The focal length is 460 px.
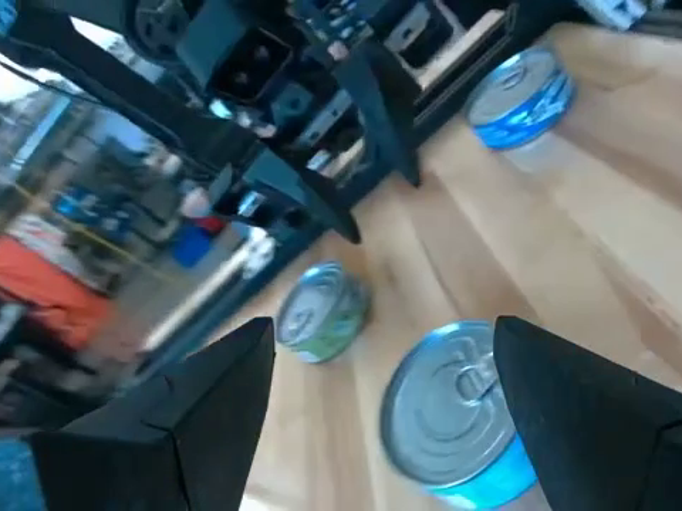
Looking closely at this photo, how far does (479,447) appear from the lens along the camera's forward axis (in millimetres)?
194

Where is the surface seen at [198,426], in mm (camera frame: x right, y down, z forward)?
(-20, 24, 64)

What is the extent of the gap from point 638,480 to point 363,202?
474 mm

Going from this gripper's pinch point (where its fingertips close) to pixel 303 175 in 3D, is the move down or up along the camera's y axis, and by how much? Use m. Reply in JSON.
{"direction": "up", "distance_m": 0.067}

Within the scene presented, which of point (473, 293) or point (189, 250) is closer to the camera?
point (473, 293)

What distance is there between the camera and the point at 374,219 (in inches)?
18.86

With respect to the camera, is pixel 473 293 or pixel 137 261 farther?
pixel 137 261

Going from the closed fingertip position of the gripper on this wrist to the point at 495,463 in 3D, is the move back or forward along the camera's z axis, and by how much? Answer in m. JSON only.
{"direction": "forward", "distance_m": 0.076}

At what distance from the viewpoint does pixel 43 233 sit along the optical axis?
438.7cm

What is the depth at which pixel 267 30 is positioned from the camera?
0.24 meters

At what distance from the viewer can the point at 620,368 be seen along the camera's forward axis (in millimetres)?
77

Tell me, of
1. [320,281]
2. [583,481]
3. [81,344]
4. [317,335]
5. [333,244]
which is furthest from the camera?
[81,344]

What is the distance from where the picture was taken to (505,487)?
193mm

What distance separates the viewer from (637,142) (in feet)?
0.92

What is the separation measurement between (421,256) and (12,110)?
4900 mm

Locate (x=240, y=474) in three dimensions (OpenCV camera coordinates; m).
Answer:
(-0.018, 0.040, 0.083)

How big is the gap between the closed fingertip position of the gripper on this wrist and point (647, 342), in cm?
15.6

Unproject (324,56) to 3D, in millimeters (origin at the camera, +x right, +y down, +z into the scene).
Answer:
(-9, -112, 260)

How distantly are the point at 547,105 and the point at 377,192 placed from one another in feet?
0.69

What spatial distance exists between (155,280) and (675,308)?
5.08 m

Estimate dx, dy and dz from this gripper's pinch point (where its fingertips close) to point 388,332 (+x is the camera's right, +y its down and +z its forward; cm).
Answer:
(2.3, 3.7, 23.2)

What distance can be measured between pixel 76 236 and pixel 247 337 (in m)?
5.12

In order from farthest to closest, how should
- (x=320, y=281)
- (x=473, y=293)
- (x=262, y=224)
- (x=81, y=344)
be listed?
(x=81, y=344) → (x=320, y=281) → (x=262, y=224) → (x=473, y=293)

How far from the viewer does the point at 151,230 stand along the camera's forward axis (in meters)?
4.79

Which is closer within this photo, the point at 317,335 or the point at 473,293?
the point at 473,293

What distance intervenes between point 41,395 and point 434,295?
3775 mm

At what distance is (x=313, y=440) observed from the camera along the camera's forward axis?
0.33m
